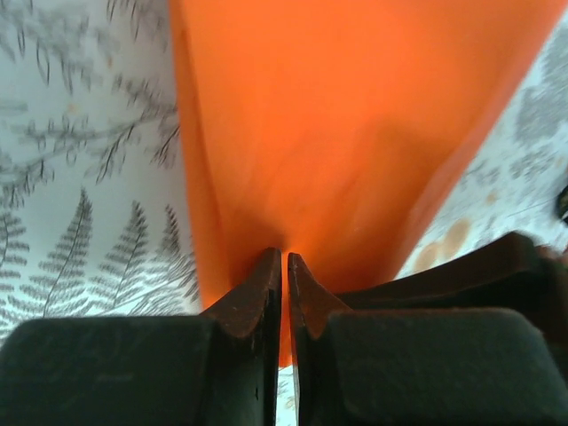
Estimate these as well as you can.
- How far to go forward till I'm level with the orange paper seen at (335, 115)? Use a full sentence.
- Along where the gripper points, the separation between its tips and the orange paper is 61 millimeters.
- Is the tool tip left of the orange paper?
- Yes.
